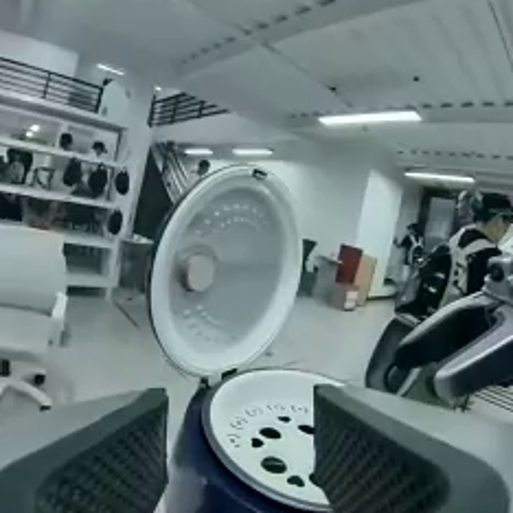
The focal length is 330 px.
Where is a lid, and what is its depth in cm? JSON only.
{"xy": [226, 261], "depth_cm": 40.9}
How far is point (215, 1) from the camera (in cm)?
249.4
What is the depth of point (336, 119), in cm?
361.4
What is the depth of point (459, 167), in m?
4.49
